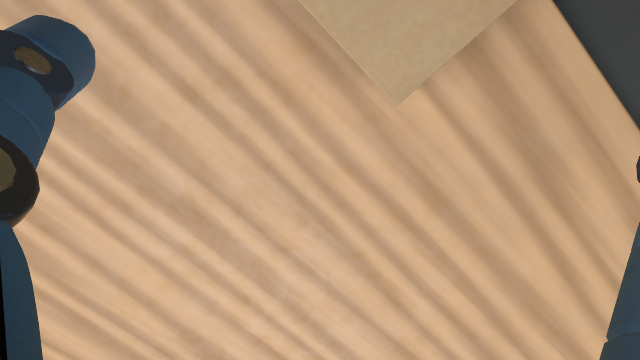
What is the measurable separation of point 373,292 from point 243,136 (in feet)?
0.897

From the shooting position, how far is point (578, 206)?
541 mm

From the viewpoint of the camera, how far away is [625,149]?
0.507 meters

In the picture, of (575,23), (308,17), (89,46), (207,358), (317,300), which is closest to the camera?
(89,46)

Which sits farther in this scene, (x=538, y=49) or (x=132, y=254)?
(x=132, y=254)

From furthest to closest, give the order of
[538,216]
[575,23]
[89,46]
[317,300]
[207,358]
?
1. [207,358]
2. [317,300]
3. [538,216]
4. [575,23]
5. [89,46]

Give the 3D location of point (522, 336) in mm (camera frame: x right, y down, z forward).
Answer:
(290, 224, 641)

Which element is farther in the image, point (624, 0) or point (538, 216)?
point (538, 216)

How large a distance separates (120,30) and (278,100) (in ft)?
0.550

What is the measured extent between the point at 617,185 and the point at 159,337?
0.624m

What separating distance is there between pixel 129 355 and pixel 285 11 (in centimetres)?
52.5

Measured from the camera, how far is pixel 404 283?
59.2 cm

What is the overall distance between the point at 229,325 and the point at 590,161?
50.2cm

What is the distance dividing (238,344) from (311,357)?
0.108 metres

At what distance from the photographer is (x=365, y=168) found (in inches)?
20.19

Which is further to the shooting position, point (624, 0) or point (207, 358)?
point (207, 358)

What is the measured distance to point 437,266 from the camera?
1.902 ft

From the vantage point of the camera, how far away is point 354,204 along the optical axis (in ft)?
1.754

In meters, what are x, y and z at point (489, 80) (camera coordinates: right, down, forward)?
(0.177, -0.104, 0.468)

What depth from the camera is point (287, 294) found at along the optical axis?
597mm

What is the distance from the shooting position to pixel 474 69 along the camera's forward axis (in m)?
0.462

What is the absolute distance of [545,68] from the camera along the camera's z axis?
18.24 inches

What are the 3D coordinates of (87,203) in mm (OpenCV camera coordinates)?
(-274, 28, 528)
